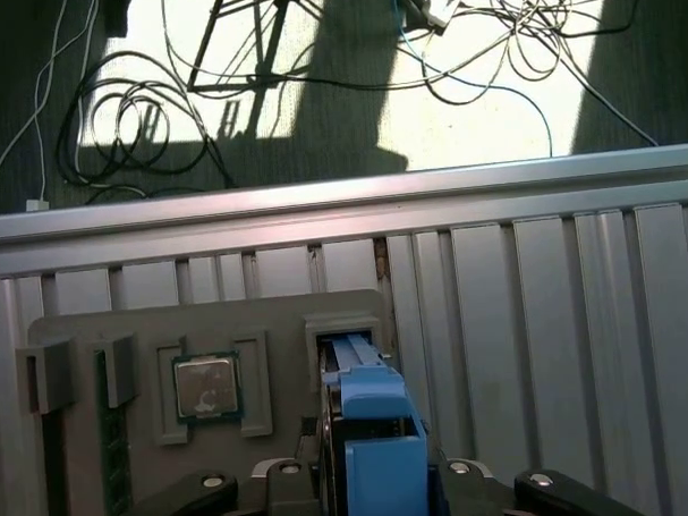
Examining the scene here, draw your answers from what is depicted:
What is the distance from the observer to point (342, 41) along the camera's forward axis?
1.141 meters

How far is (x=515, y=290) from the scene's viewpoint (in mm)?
278

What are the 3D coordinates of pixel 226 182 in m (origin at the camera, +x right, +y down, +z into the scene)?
(-0.293, -0.189, 1.114)

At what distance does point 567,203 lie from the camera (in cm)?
28.1

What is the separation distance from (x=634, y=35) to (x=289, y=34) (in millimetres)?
903

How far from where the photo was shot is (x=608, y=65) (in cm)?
117.5

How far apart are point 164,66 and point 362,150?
0.536 metres

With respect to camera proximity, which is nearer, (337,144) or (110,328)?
(110,328)

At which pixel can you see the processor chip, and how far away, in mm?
(206, 388), 245 mm

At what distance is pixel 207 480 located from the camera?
0.101 metres

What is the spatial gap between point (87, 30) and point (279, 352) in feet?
3.995

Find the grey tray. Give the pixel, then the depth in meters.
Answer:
(275,315), 0.260 meters

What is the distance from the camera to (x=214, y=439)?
254 mm

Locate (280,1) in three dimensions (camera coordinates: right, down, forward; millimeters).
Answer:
(-161, -650, 1133)

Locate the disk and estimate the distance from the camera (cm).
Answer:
(370,432), 11.5 cm

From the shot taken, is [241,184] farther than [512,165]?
Yes

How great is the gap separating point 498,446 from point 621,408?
3.23 inches

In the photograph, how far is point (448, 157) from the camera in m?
1.154

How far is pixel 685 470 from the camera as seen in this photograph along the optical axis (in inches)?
10.94

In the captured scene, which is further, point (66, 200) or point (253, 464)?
point (66, 200)
